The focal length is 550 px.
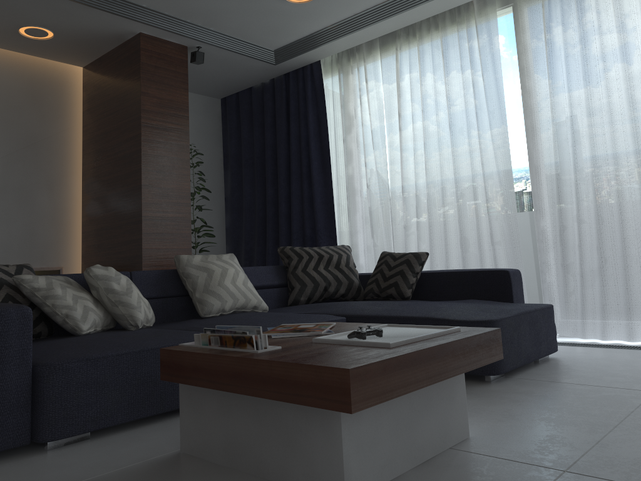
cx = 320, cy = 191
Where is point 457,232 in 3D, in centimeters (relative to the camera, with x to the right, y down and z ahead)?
(109, 33, 439)

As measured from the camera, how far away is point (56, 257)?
4.93 metres

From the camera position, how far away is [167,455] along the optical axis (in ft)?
5.87

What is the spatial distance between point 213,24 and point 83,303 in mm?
2657

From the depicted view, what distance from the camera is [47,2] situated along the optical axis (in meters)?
3.96

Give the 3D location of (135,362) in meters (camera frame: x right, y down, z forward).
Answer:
(-0.71, 0.66, 2.13)

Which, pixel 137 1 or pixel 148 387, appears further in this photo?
pixel 137 1

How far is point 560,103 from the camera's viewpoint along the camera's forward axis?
3.83 meters

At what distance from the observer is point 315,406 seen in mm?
1332

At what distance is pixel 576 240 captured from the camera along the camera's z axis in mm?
3716

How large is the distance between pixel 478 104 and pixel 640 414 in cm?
273

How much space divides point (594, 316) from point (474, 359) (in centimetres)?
235

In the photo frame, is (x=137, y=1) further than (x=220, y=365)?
Yes

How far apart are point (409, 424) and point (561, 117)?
9.50 feet

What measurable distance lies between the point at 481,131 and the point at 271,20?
6.15 ft

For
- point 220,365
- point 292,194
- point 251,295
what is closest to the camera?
point 220,365

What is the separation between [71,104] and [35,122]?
0.38 m

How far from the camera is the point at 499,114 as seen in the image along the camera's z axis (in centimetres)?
418

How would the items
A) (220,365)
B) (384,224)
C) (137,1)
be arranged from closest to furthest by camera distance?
(220,365) → (137,1) → (384,224)

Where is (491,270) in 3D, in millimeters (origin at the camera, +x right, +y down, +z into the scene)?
(1073, 496, 3466)

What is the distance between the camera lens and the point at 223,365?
158 centimetres

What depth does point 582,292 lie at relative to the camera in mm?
3639

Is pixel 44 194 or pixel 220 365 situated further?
pixel 44 194
